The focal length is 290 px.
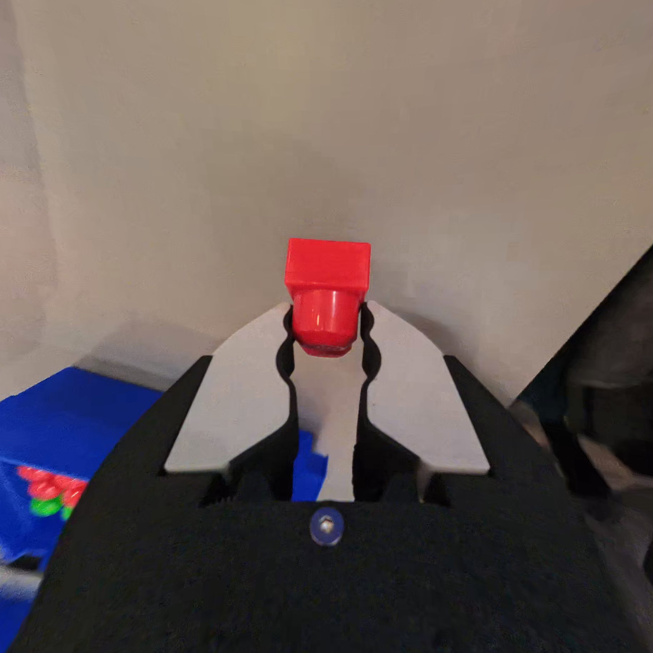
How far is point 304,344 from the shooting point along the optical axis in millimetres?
112

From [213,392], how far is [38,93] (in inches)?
9.82

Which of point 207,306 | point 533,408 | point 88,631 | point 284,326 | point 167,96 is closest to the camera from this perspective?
point 88,631

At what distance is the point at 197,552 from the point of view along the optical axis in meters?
0.046

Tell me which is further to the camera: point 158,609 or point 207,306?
point 207,306

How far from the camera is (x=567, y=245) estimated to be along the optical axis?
193mm

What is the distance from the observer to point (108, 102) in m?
0.184

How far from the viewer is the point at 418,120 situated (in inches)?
6.69

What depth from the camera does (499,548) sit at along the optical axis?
0.046 metres

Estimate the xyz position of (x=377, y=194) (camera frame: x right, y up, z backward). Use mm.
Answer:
(35, 89, -192)

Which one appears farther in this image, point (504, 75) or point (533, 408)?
point (533, 408)

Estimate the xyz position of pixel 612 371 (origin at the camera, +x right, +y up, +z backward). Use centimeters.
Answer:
(30.8, -4.8, -30.1)

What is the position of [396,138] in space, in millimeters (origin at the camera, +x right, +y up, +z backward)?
(44, 116, -176)

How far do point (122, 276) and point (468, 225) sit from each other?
0.903 feet

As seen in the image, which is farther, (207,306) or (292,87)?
(207,306)

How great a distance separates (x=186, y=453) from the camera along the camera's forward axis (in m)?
0.065

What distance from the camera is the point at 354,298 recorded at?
0.109 m

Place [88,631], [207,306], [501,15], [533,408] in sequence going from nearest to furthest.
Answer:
[88,631]
[501,15]
[207,306]
[533,408]

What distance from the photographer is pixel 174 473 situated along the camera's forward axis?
0.062 meters

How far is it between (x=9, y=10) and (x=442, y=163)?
0.877ft

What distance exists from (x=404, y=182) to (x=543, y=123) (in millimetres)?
82

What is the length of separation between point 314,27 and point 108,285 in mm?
240

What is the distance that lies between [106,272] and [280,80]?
0.660 feet
